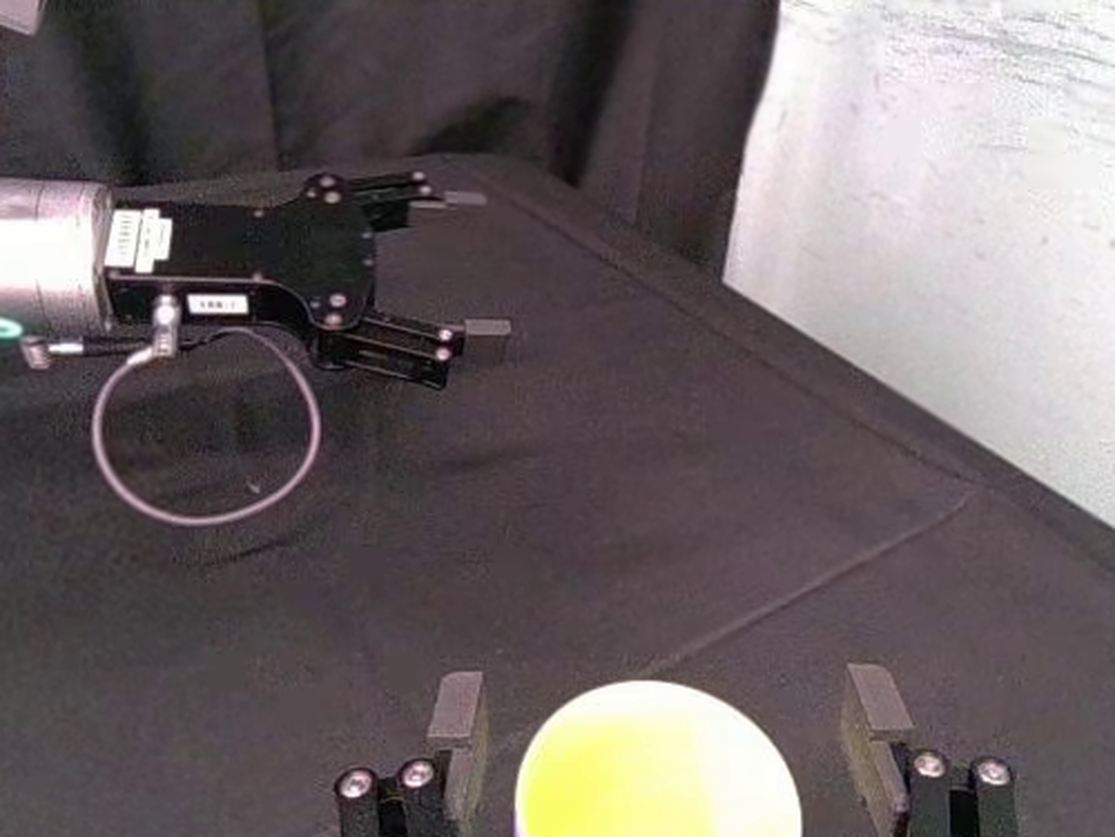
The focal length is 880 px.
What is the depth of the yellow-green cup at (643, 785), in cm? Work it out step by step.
Actual span ≈ 6.3 cm
Edge pixels: (516, 795), (789, 775)
Span in the image = √((789 − 516)² + (795 − 775)²) = 274 px
Distance = focal length × actual span / span in the image = 880 × 6.3 / 274 = 20.2 cm
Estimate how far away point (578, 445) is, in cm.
46.1
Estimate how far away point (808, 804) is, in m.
0.30
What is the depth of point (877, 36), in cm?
79.1
